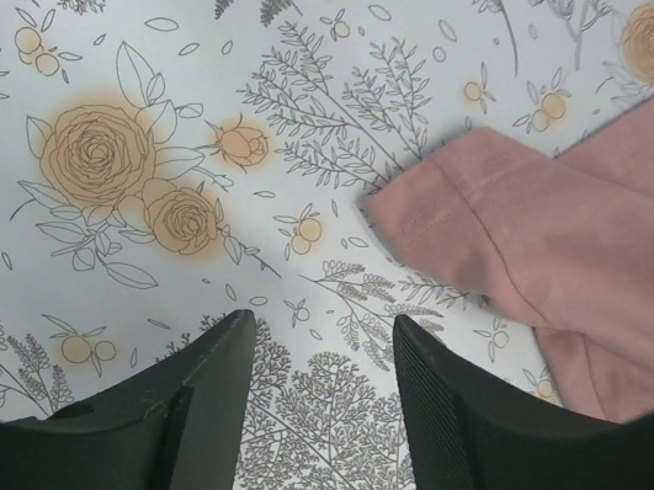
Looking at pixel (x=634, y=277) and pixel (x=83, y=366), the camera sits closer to pixel (x=83, y=366).
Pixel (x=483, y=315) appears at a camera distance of 22.7 centimeters.
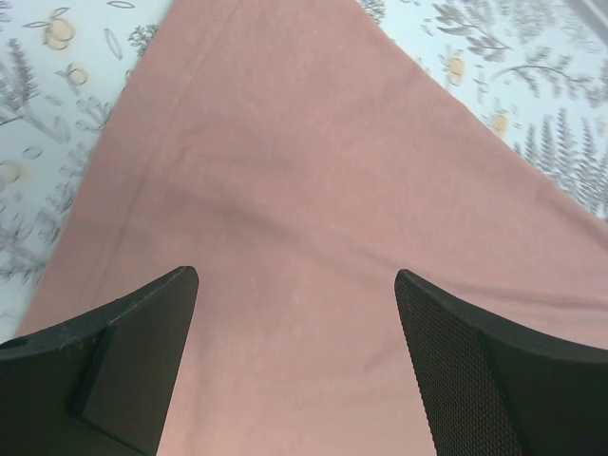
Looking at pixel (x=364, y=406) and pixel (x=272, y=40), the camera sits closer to pixel (x=272, y=40).
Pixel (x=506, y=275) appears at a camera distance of 30.6 centimeters.
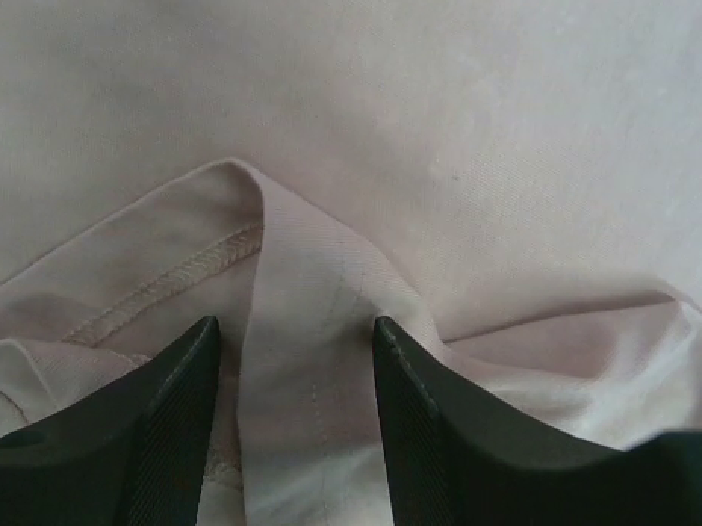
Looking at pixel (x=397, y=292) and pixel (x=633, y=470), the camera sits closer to pixel (x=633, y=470).
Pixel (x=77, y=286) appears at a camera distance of 13.9 centimeters.
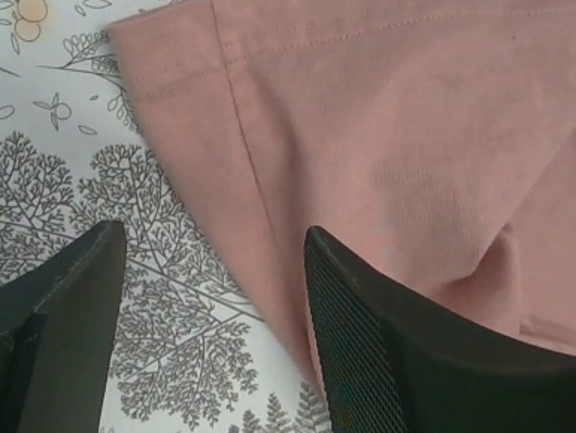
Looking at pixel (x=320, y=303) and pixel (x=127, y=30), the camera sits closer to pixel (x=320, y=303).
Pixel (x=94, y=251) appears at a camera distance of 11.7 centimeters.
